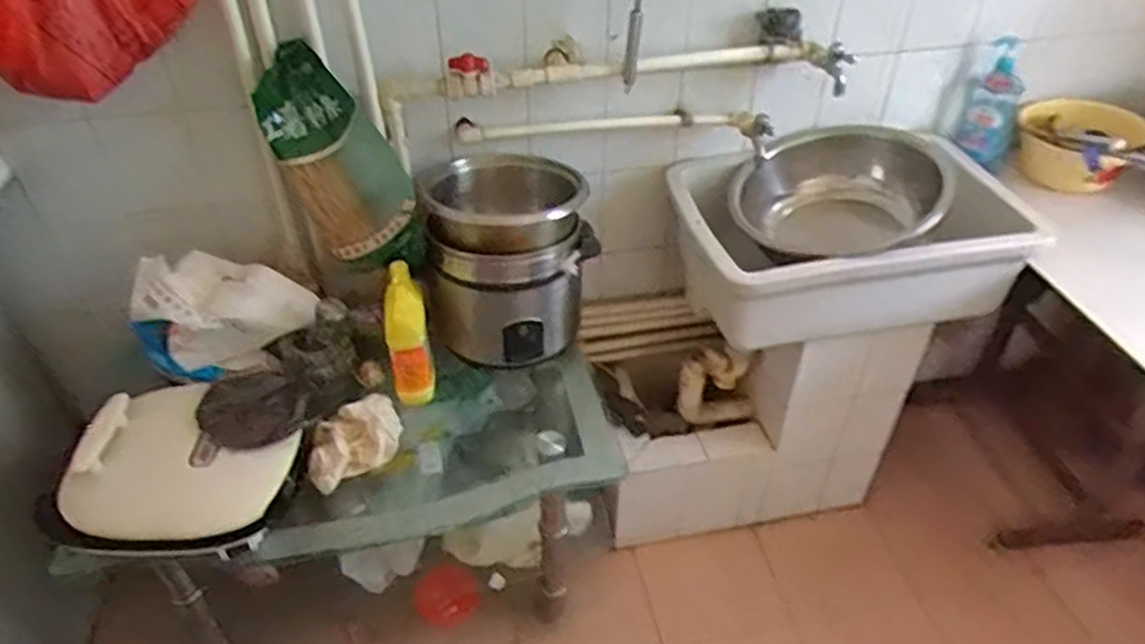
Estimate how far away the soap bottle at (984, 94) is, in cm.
150.2
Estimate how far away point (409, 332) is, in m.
1.284
